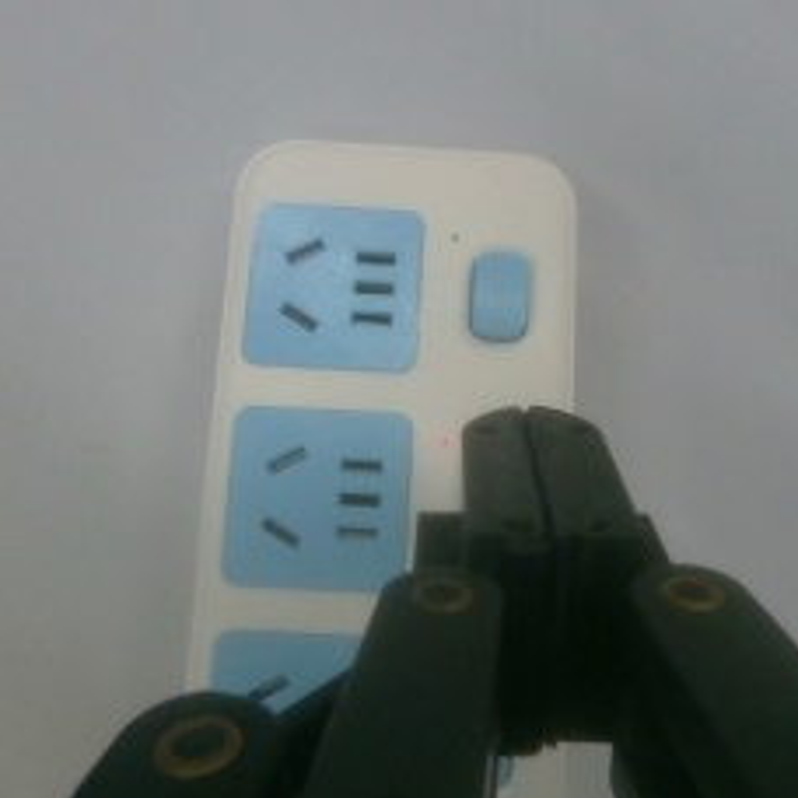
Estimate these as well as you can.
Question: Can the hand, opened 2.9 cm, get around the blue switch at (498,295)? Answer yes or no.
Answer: Yes.

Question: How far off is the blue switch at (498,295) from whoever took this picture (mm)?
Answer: 154 mm from the camera.

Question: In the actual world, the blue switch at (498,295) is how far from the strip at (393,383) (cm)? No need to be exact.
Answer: approx 3 cm

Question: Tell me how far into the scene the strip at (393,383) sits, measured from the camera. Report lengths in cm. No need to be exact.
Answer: Close to 15 cm.

